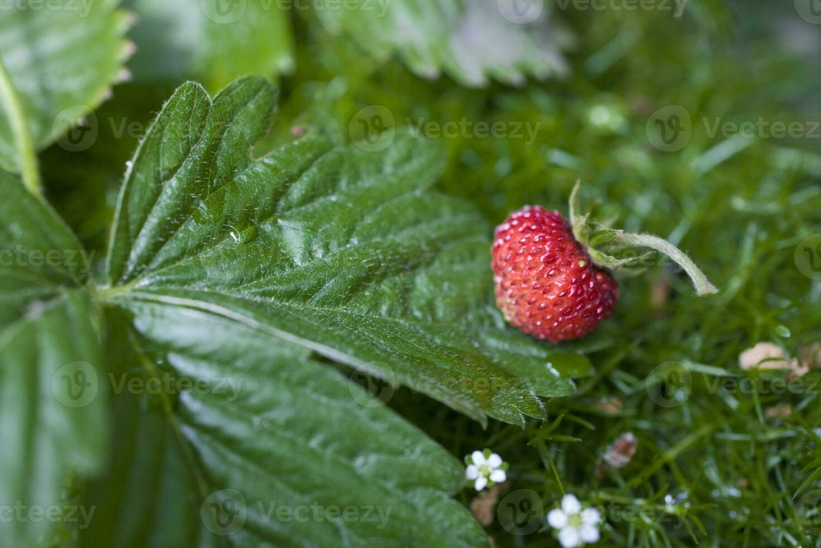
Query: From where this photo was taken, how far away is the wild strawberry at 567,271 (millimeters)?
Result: I'd say 86 mm.
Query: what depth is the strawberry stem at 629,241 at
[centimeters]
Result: Close to 8.5 cm.
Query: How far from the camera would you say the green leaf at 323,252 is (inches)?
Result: Looks like 3.4 in.
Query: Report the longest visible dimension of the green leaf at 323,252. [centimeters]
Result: It's 4.7 cm long.
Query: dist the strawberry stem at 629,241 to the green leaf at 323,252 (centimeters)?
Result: Somewhere around 2.9 cm.
